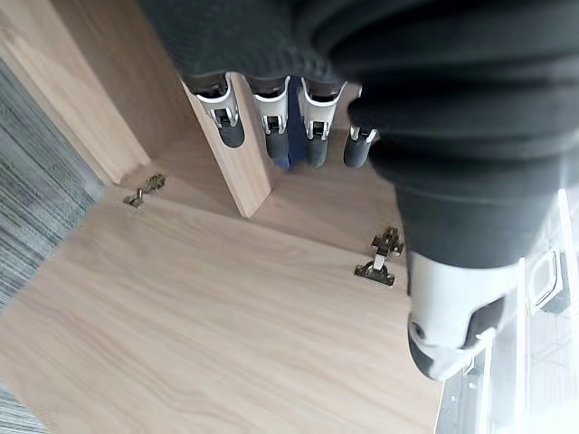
Input: depth of point (368, 367)
Output: 0.373 meters
Input: What's the z-distance of point (366, 410) from the camera?
Output: 0.352 meters
Input: Checking: how far is point (61, 52) from point (47, 68)?
Output: 0.041 meters
Input: Depth reading at point (63, 416)?
Output: 0.420 meters
Input: Between point (63, 416) and point (368, 367), how far is it?
Output: 0.454 meters
Input: Which is the more faraway one, point (284, 348) or point (61, 52)?
Output: point (61, 52)
Input: When you look at this photo, can you tell me which of the two, point (47, 68) or point (363, 275), is positioned farther away from the camera that took it?
Output: point (47, 68)
Input: need distance point (366, 410) to point (284, 348)
Output: 0.129 meters
